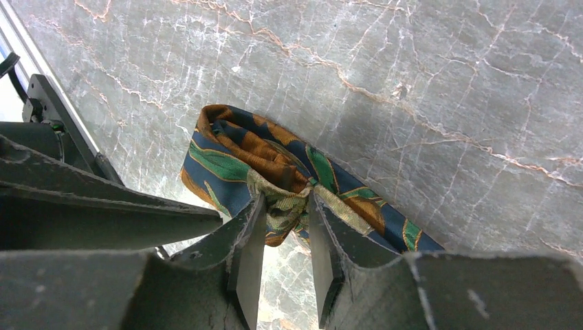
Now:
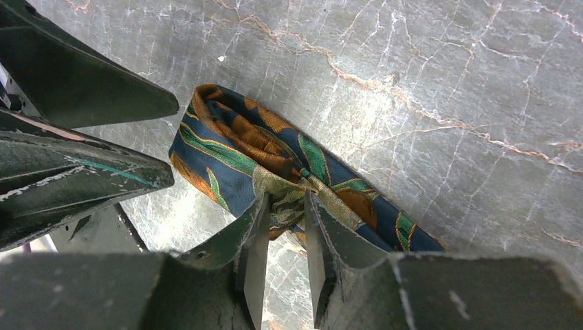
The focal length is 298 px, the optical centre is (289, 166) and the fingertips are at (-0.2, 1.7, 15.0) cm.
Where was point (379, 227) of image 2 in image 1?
[386, 233]
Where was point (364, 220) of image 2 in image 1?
[372, 226]
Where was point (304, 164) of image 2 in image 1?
[312, 174]
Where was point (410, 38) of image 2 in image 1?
[417, 54]
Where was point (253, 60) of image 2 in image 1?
[265, 72]
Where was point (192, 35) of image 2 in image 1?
[206, 45]
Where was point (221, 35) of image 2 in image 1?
[235, 46]
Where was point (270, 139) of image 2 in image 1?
[280, 151]
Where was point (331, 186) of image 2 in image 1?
[339, 195]
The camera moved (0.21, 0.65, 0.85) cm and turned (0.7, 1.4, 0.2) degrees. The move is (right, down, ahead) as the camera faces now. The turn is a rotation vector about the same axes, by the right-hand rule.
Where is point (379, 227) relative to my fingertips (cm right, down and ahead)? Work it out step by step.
Match in image 1: (386, 233)
Lens distortion: small
With the camera's turn undone = (386, 233) rotated by (-0.7, -1.4, -0.2) degrees = (379, 236)
Shift in y = 236 - 227 = 9 px, too small to triangulate
Depth ~ 13.9 cm
Right of the camera = (x - centre x) * depth / focal length = (379 - 289) * 13.9 / 298 = 4.2 cm
Down from the camera = (y - centre y) * depth / focal length = (227 - 166) * 13.9 / 298 = 2.8 cm
Offset = (right, down, depth) - fingertips = (4.2, 2.8, 13.9) - (-0.2, 1.7, 15.0) = (4.4, 1.1, -1.1) cm
Between the fingers? maybe
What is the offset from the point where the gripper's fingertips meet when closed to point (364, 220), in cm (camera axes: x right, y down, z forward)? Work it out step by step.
Match in image 1: (372, 226)
Lens distortion: small
With the camera's turn undone = (372, 226) rotated by (-0.7, -1.4, -0.2) degrees = (365, 229)
Shift in y = 229 - 220 = 9 px, too small to triangulate
Depth ~ 14.2 cm
Right of the camera = (x - centre x) * depth / focal length = (364 - 289) * 14.2 / 298 = 3.6 cm
Down from the camera = (y - centre y) * depth / focal length = (220 - 166) * 14.2 / 298 = 2.6 cm
Offset = (right, down, depth) - fingertips = (3.6, 2.6, 14.2) - (-0.2, 1.7, 15.0) = (3.8, 0.9, -0.8) cm
Between the fingers? maybe
